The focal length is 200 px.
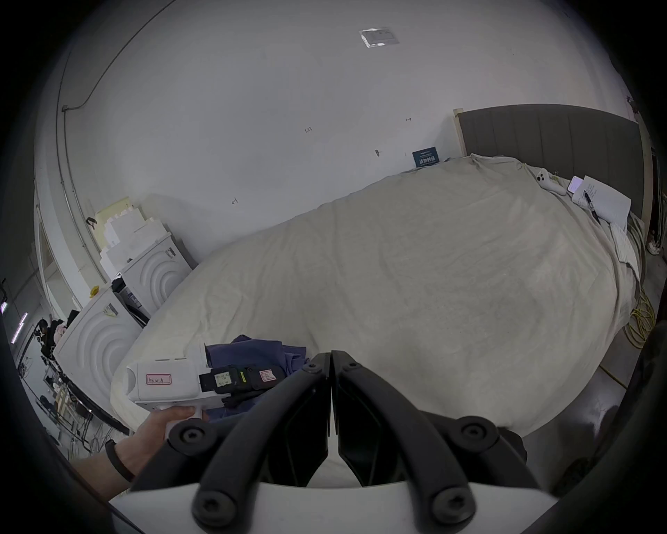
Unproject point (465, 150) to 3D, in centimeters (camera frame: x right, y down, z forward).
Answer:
(84.7, -75.1, 94.1)

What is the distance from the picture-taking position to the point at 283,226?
1049 mm

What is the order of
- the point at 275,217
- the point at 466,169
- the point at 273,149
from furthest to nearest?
the point at 275,217 > the point at 273,149 > the point at 466,169

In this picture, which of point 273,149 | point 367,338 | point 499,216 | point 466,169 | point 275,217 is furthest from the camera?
point 275,217

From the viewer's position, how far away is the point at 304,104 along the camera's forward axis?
35.51 inches

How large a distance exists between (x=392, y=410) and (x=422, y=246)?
1.380ft

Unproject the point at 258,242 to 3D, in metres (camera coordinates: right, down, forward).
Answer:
(-0.387, -0.131, 0.969)

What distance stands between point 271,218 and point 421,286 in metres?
1.162

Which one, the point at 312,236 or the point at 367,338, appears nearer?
the point at 367,338

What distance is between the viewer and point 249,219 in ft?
4.146

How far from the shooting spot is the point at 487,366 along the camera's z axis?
0.176 m

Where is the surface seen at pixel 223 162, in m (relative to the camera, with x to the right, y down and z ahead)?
(-0.722, -0.689, 1.051)

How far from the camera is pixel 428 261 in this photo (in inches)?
14.77

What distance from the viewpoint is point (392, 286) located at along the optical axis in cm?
36.1

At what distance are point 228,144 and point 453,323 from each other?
1424 millimetres

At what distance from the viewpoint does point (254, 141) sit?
1.003m

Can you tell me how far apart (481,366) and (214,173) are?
60.48 inches

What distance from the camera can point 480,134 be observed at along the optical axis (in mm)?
717

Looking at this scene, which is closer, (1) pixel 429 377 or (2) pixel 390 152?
(1) pixel 429 377

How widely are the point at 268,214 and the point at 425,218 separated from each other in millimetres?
1041

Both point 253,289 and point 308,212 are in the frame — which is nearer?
point 253,289

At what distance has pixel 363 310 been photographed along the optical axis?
13.51 inches

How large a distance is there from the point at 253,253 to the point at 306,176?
0.611 m
